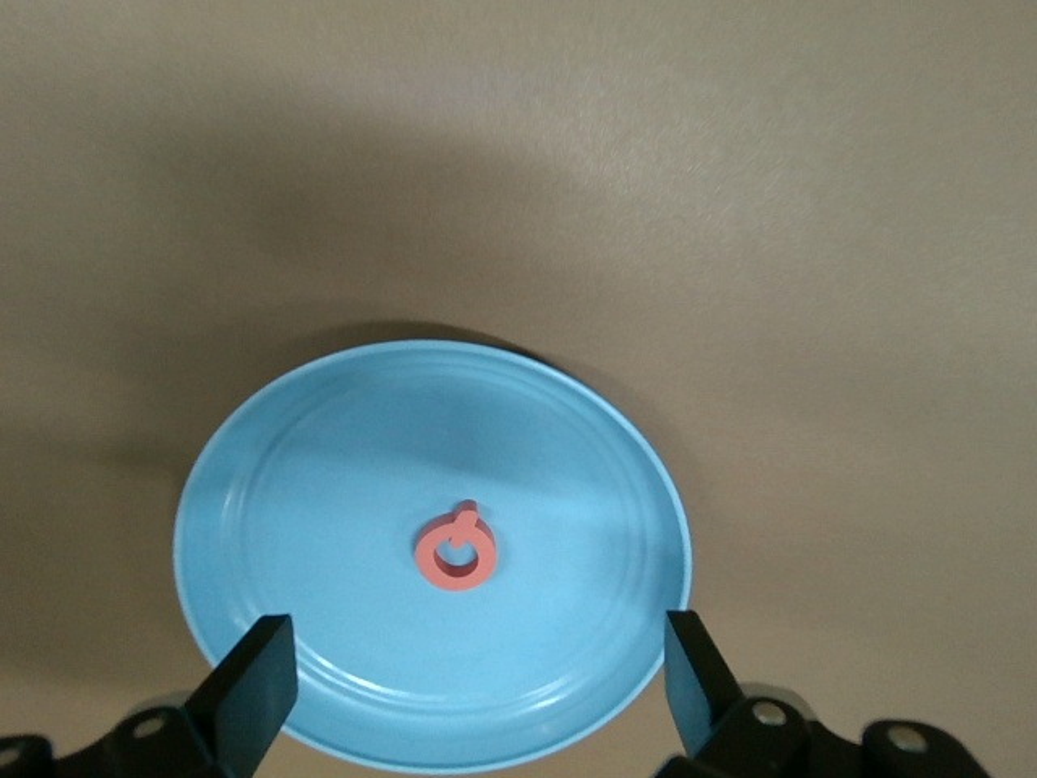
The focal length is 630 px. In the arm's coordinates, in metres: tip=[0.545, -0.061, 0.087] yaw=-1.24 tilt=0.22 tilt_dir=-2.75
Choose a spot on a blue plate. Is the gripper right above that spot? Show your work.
Blue plate: at (311, 495)
Going straight down, the gripper lands at: (488, 471)
Offset right in the picture ≈ -0.070 m
Offset up in the picture ≈ -0.008 m
Picture right, in the arm's axes = (cos(yaw), sin(yaw)) = (cos(-1.24), sin(-1.24)) = (0.325, -0.946)
Picture up, in the arm's axes = (-sin(yaw), cos(yaw)) = (0.946, 0.325)
Move = offset right × picture right + offset up × picture up = -0.070 × (0.325, -0.946) + (-0.008) × (0.946, 0.325) = (-0.030, 0.064) m
Target = tip + move = (0.545, -0.061) + (-0.030, 0.064) = (0.515, 0.003) m
Distance to move = √((-0.030)² + 0.064²) = 0.071 m
Lined up (within 0.02 m)? 0.071 ≥ 0.02, so no
